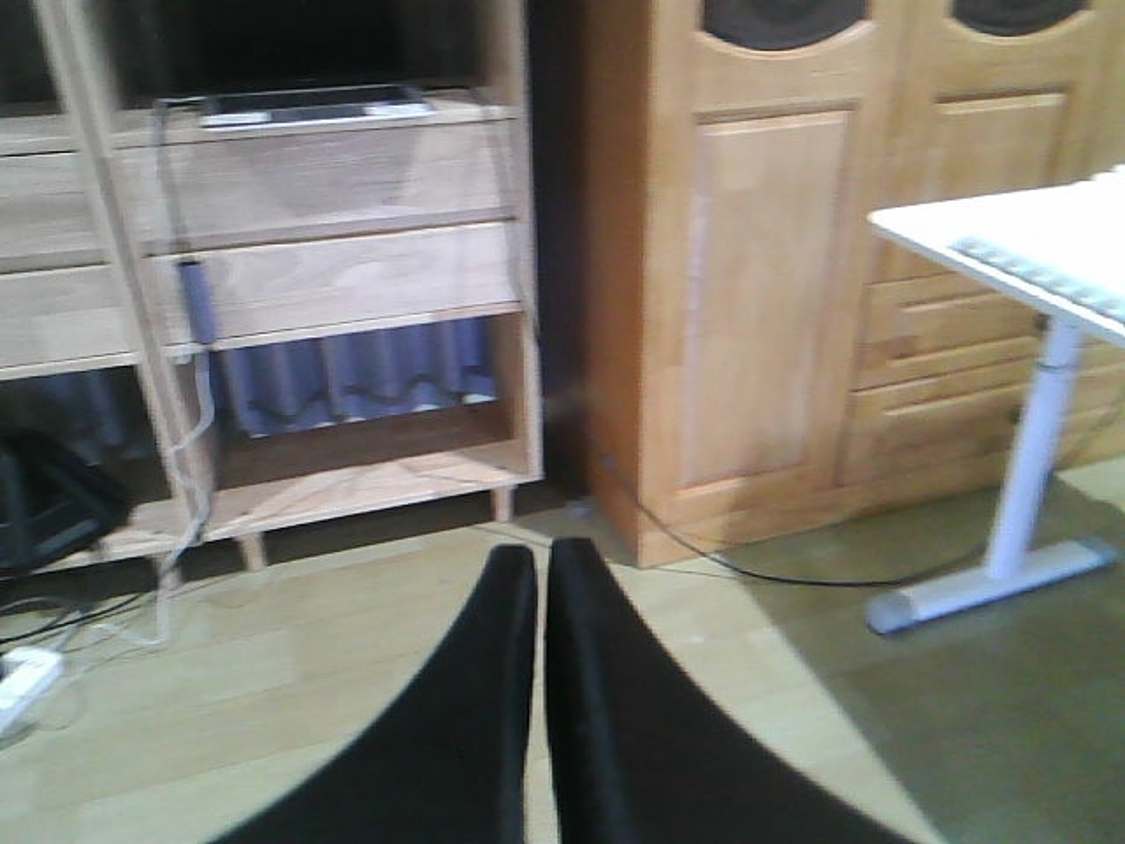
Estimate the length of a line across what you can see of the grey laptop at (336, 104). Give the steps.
True size ≈ 31.0 cm
Endpoints: (200, 114), (424, 99)
Apparent size = √((424 - 200)² + (114 - 99)²) = 225 px
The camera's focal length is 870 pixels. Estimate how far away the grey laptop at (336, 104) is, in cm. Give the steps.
Distance from the camera = focal length · true size / apparent size = 870 · 31.0 / 225 = 119.9 cm
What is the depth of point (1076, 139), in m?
1.41
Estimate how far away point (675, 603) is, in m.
1.45
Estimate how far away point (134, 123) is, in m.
1.21
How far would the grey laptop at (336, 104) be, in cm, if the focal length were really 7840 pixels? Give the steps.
Distance from the camera = focal length · true size / apparent size = 7840 · 31.0 / 225 = 1080.2 cm
